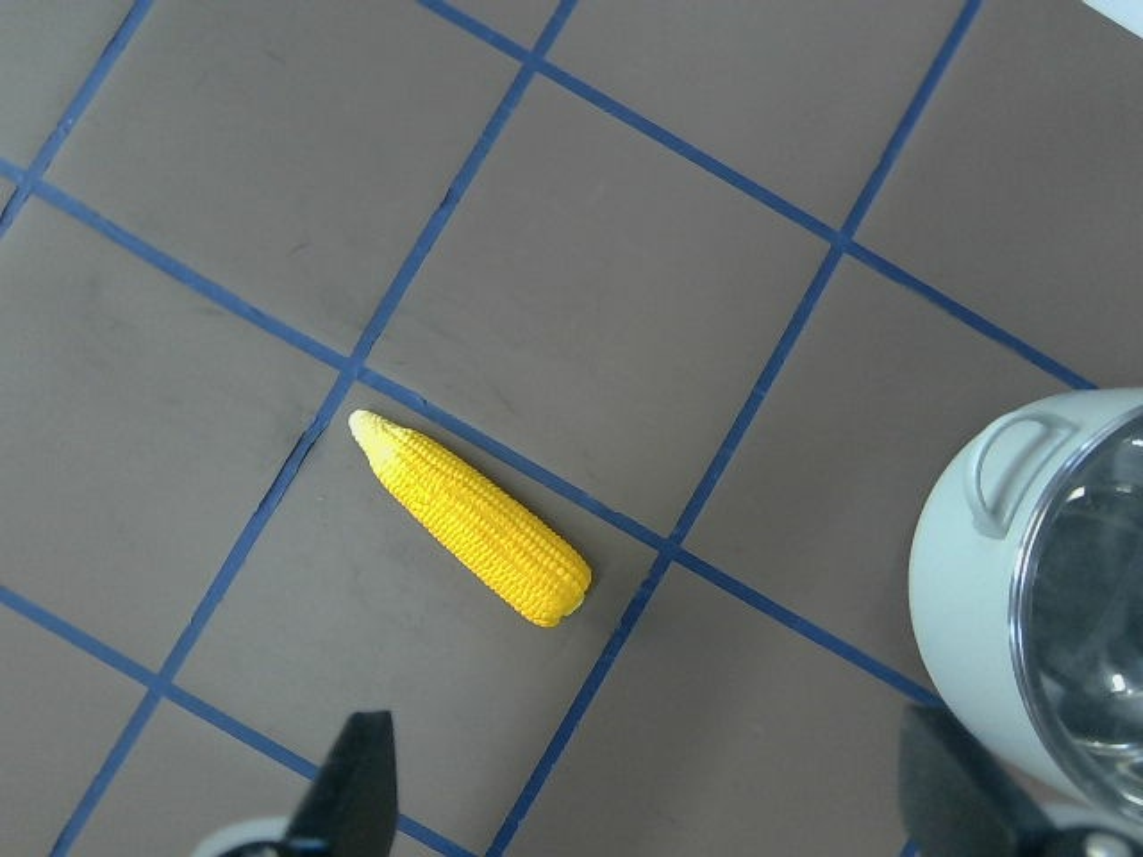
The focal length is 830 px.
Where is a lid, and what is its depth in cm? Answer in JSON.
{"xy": [1077, 590], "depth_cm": 51.2}
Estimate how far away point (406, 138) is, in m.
0.549
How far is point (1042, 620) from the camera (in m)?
0.513
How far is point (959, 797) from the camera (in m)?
0.122
